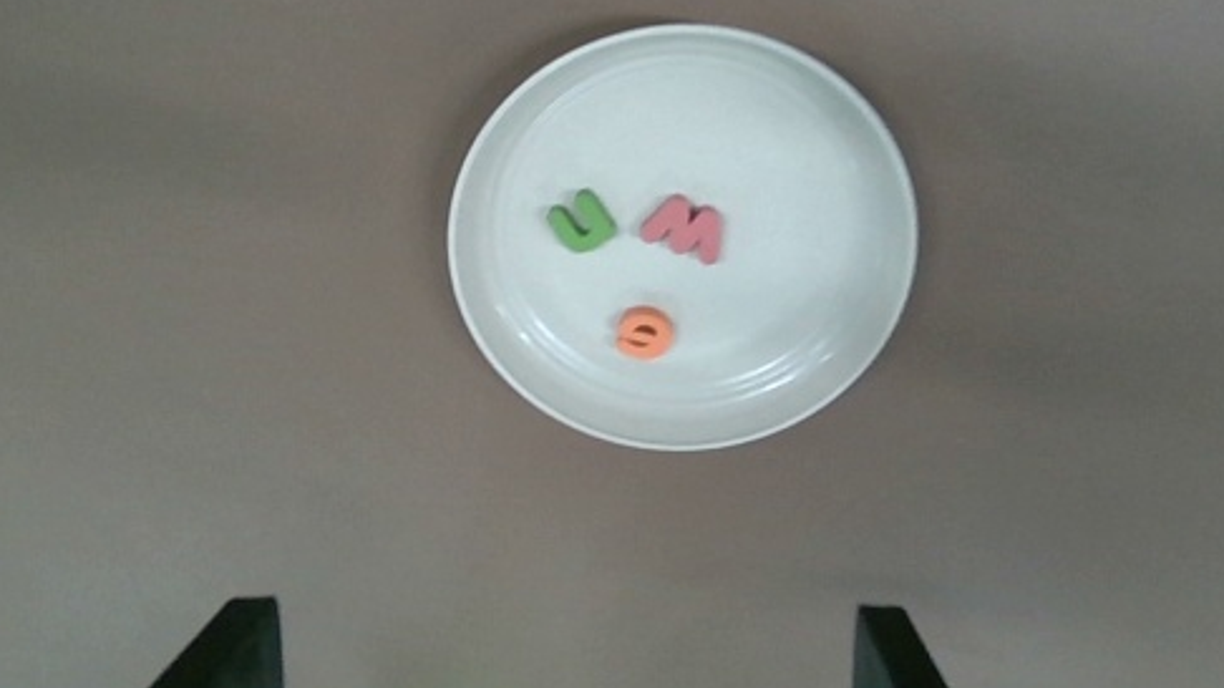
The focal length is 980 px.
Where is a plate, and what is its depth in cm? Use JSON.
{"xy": [716, 117], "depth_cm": 40.9}
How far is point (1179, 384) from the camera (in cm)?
46.7
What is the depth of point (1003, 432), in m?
0.482
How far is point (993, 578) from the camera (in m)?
0.522
